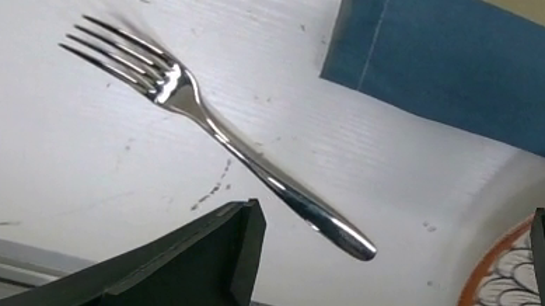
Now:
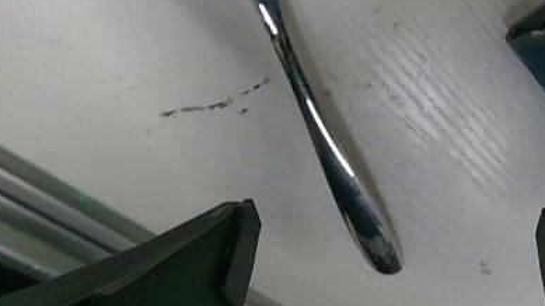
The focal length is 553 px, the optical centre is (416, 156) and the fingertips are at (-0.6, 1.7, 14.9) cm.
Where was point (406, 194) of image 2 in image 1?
[341, 195]
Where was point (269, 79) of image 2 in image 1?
[229, 161]
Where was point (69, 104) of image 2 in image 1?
[148, 226]
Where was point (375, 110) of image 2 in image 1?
[290, 151]
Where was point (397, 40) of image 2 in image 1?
[274, 106]
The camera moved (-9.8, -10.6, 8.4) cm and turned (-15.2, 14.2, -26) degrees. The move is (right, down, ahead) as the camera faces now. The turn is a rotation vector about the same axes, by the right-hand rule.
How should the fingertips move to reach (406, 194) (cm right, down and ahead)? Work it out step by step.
Match in image 1: (341, 195)
Lens distortion: small
Without the rotation = (341, 195) rotated by (15.2, -14.2, 26) degrees = (218, -25)
Disparity in y = -25 - 194 = -219 px
Pixels from centre = -25 - 156 = -181 px
Depth = (focal length · move down - pixels from centre · move ahead) / disparity = (553 · (-10.6) - (-181) · 8.4) / (-219) = (-5861.8 - (-1520.4)) / (-219) = -4341.4 / (-219) = 19.8 cm
Right of the camera = (x - centre x) · depth / focal length = (406 - 416) · 19.8 / 553 = -0.4 cm
Down from the camera = (y - centre y) · depth / focal length = (194 - 156) · 19.8 / 553 = 1.4 cm
Offset = (right, down, depth) - fingertips = (-0.4, 1.4, 19.8) - (-0.6, 1.7, 14.9) = (0.2, -0.3, 4.9) cm
Between the fingers? no
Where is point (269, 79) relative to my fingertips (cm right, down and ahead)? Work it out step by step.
Match in image 1: (229, 161)
Lens distortion: small
Without the rotation = (229, 161) rotated by (15.2, -14.2, 26) degrees = (103, -129)
Disparity in y = -129 - 79 = -208 px
Pixels from centre = -129 - 156 = -285 px
Depth = (focal length · move down - pixels from centre · move ahead) / disparity = (553 · (-10.6) - (-285) · 8.4) / (-208) = (-5861.8 - (-2394)) / (-208) = -3467.8 / (-208) = 16.7 cm
Right of the camera = (x - centre x) · depth / focal length = (269 - 416) · 16.7 / 553 = -4.4 cm
Down from the camera = (y - centre y) · depth / focal length = (79 - 156) · 16.7 / 553 = -2.3 cm
Offset = (right, down, depth) - fingertips = (-4.4, -2.3, 16.7) - (-0.6, 1.7, 14.9) = (-3.8, -4.0, 1.8) cm
Between the fingers? no
